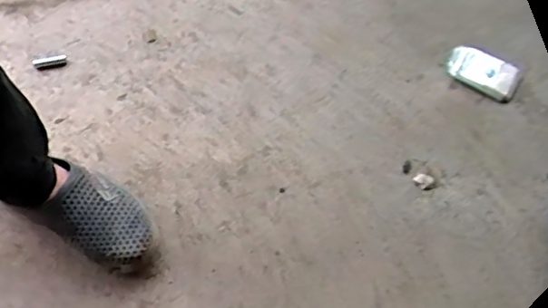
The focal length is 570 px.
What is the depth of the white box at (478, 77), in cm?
91.6
